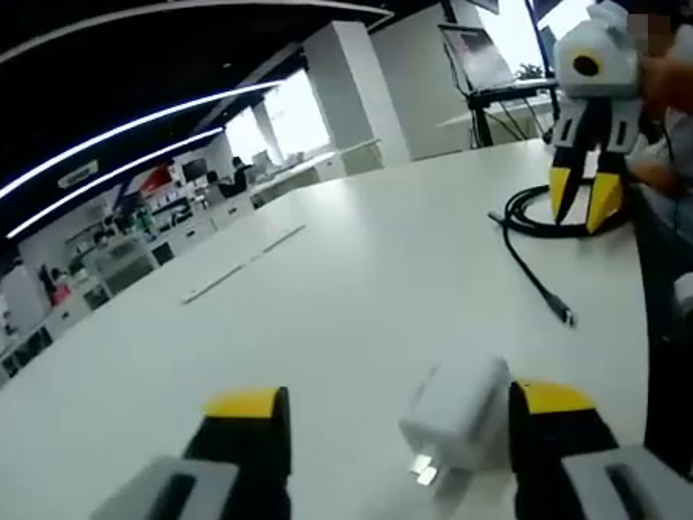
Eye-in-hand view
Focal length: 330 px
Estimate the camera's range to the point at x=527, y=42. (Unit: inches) 126.7 inches
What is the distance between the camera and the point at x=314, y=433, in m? 0.180 metres
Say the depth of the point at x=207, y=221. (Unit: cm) 244.2 centimetres
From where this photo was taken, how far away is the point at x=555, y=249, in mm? 243 millimetres
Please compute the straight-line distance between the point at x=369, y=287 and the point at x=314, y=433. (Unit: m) 0.172 metres
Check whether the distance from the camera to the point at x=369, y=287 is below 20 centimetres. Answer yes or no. No
